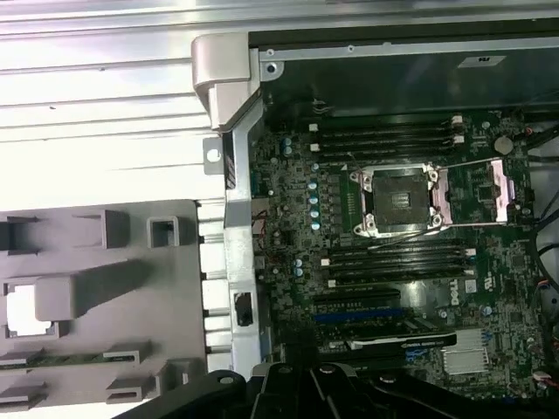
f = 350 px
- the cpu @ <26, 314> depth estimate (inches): 13.6
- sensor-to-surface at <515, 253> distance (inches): 14.3
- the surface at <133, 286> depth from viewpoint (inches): 13.8
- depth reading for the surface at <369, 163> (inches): 14.3
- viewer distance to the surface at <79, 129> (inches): 14.8
